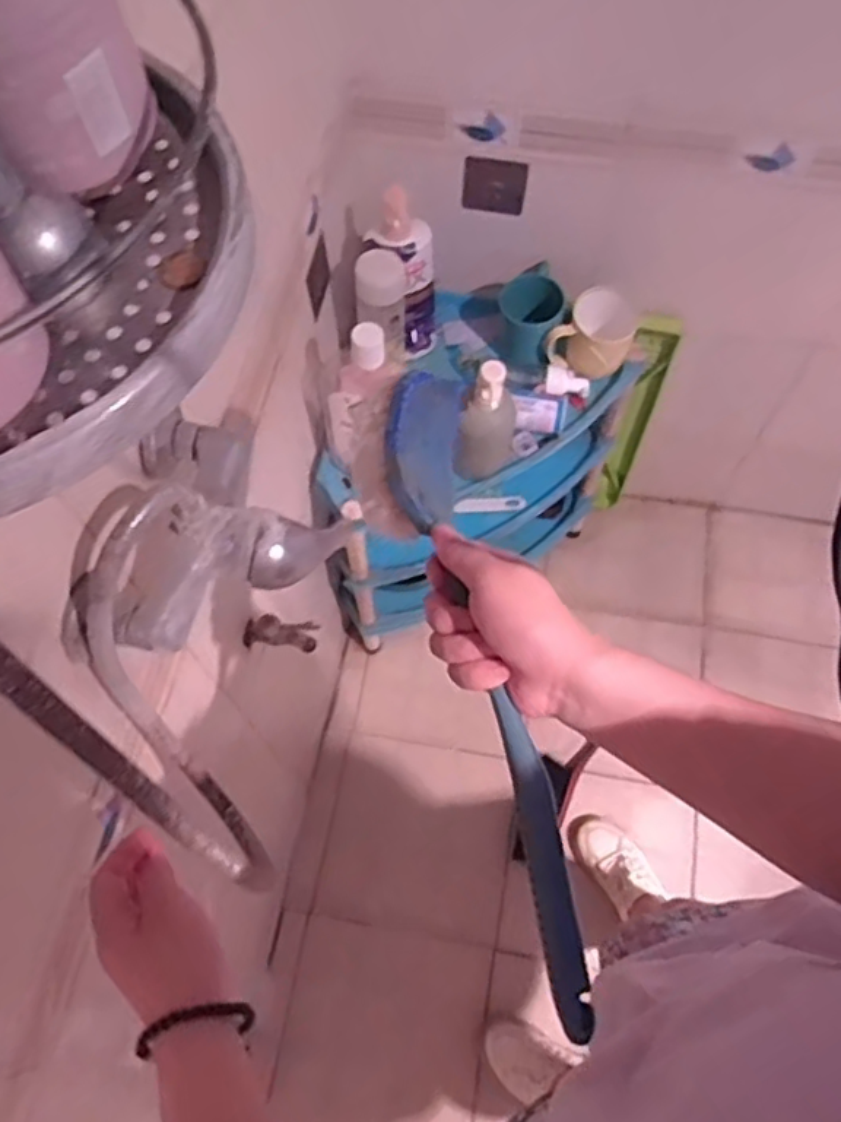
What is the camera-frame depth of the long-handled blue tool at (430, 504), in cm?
45.6
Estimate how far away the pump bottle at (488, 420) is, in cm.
99.7
